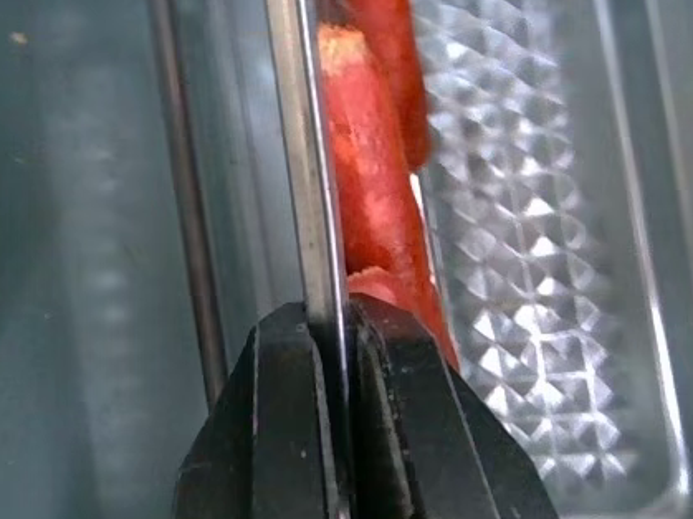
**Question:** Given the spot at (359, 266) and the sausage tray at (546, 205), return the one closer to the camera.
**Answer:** The spot at (359, 266) is closest.

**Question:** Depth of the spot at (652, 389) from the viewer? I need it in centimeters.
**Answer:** It's about 29.1 cm away.

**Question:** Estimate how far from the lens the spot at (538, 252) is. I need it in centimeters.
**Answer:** Depth: 29.6 cm.

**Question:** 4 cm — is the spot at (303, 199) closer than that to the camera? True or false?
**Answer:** false

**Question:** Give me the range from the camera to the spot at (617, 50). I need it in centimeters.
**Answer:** It's about 29.2 cm away.

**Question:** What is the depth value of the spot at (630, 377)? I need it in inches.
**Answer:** 11.5 in, roughly.

